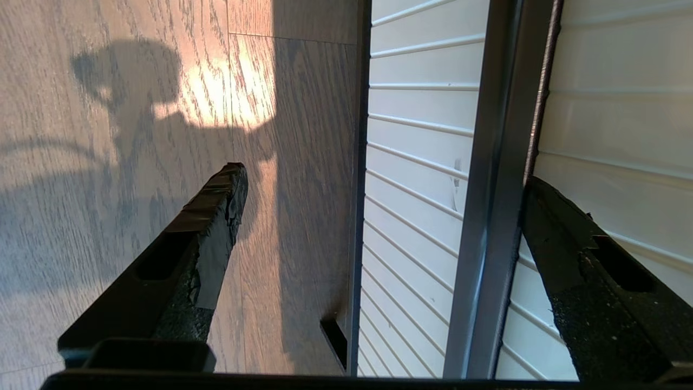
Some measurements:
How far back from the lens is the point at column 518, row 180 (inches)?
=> The depth is 4.9 inches.
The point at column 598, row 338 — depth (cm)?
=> The camera is 7.9 centimetres from the point at column 598, row 338.
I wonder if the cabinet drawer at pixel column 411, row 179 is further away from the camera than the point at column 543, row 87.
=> Yes.
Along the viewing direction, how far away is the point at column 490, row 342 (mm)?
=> I'd estimate 149 millimetres.
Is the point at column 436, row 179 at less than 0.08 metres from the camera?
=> No.
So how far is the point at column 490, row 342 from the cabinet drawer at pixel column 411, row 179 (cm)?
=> It's about 10.1 centimetres.
